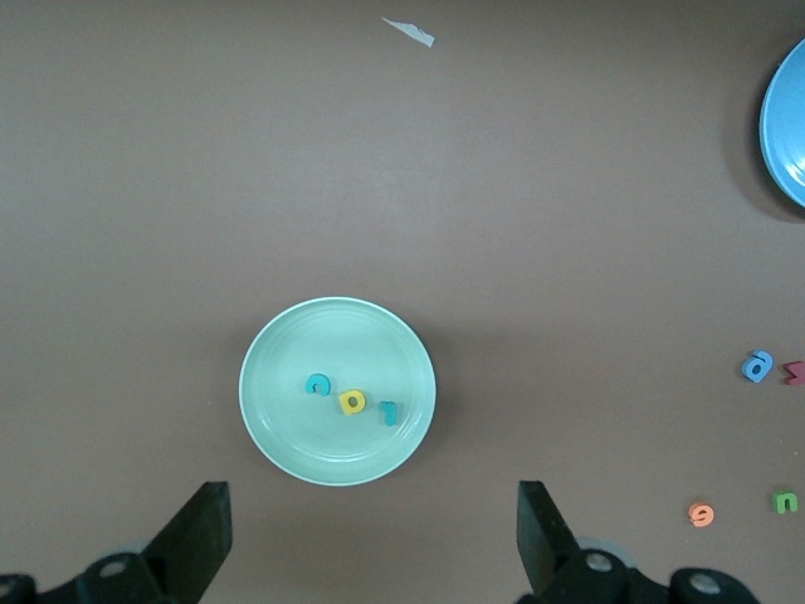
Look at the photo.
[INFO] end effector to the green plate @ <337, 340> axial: 342mm
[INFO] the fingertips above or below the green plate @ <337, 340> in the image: Below
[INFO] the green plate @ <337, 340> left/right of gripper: Left
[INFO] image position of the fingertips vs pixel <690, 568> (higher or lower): Higher
